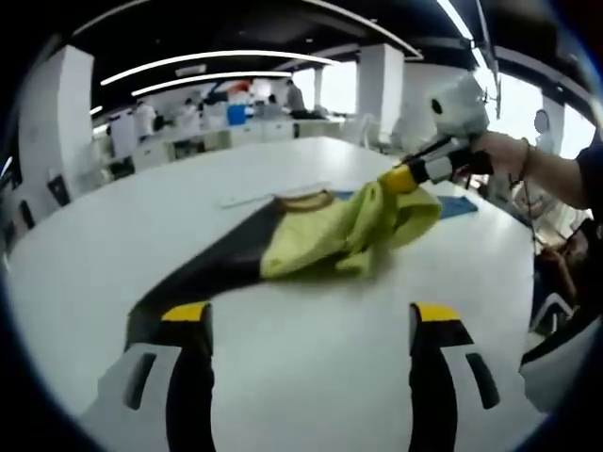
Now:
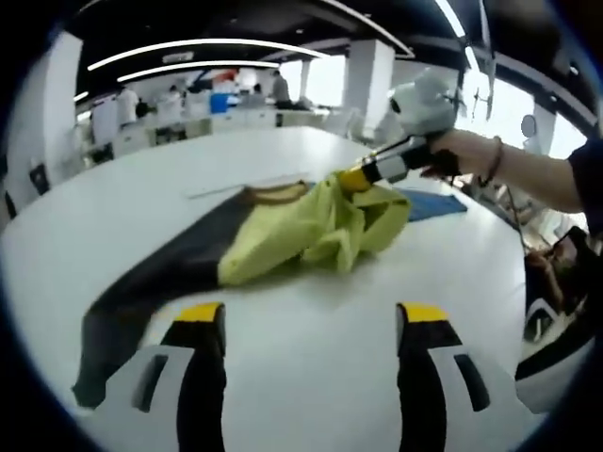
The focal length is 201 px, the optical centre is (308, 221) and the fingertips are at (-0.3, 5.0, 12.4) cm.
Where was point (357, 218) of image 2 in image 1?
[389, 221]
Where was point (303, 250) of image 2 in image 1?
[333, 250]
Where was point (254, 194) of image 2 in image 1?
[284, 203]
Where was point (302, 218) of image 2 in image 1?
[340, 221]
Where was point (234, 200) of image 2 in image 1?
[265, 208]
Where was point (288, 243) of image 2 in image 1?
[321, 243]
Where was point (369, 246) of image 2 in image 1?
[393, 246]
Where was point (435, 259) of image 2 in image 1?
[449, 257]
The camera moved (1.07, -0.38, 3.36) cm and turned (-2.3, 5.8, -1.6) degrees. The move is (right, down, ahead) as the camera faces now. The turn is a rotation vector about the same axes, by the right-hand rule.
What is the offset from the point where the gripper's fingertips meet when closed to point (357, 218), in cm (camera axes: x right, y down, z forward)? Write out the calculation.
Same point in image 1: (389, 221)
Lens distortion: small
Without the rotation = (389, 221) rotated by (2.3, -5.8, 1.6) degrees = (366, 215)
Parallax in x = 366 - 357 = 9 px, too small to triangulate
Depth by eye ~ 22.4 cm
Right of the camera = (x - centre x) * depth / focal length = (357 - 308) * 22.4 / 201 = 5.5 cm
Down from the camera = (y - centre y) * depth / focal length = (218 - 221) * 22.4 / 201 = -0.3 cm
From the fingertips = (right, down, depth) - fingertips = (5.5, -0.3, 22.4) - (-0.3, 5.0, 12.4) = (5.8, -5.3, 10.0) cm
Between the fingers? no
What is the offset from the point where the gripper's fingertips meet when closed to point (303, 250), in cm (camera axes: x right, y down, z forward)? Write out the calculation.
Same point in image 1: (333, 250)
Lens distortion: small
Without the rotation = (333, 250) rotated by (2.3, -5.8, 1.6) degrees = (312, 242)
Parallax in x = 312 - 303 = 9 px, too small to triangulate
Depth by eye ~ 21.2 cm
Right of the camera = (x - centre x) * depth / focal length = (303 - 308) * 21.2 / 201 = -0.5 cm
Down from the camera = (y - centre y) * depth / focal length = (250 - 221) * 21.2 / 201 = 3.1 cm
From the fingertips = (right, down, depth) - fingertips = (-0.5, 3.1, 21.2) - (-0.3, 5.0, 12.4) = (-0.2, -1.9, 8.8) cm
Between the fingers? no
